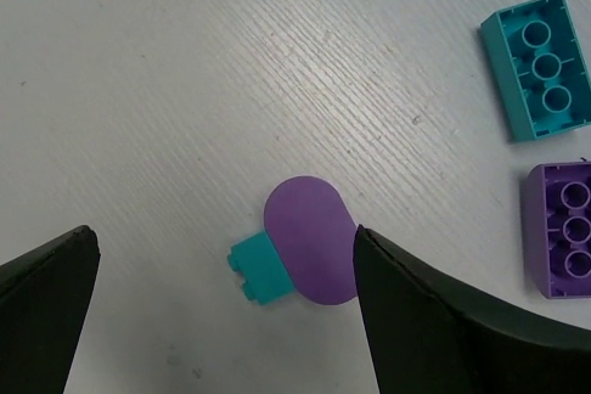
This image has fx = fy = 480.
After the longer teal brick at column 540, row 66 and the small teal brick at column 260, row 268 trade places, the small teal brick at column 260, row 268 ends up on which side of where it started in the image, right or left?
right
Camera's view: is leftward or rightward the way to push the purple brick at column 573, row 229 so it ends up touching the small teal brick at column 260, row 268?
leftward
If the photo were rotated 90 degrees clockwise, which would be further right: the purple oval lego at column 309, row 240 or the longer teal brick at column 540, row 66?
the longer teal brick
If someone viewed this photo upside down, would the purple oval lego at column 309, row 240 look higher than the longer teal brick at column 540, row 66 to them?
yes
From the camera's view, which side of the purple oval lego at column 309, row 240 should I push, right or left, to slide it away from the longer teal brick at column 540, row 66?
right
